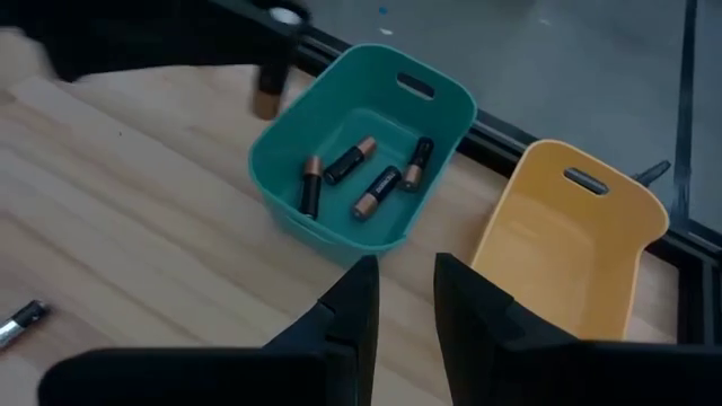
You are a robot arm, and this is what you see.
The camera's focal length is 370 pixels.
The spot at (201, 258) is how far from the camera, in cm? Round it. 23 cm
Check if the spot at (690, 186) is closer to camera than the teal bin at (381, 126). no
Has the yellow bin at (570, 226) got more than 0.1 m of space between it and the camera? yes
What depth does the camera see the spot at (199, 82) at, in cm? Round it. 30 cm
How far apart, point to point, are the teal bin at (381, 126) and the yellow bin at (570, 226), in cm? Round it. 17 cm
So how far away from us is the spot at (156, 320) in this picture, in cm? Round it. 21 cm
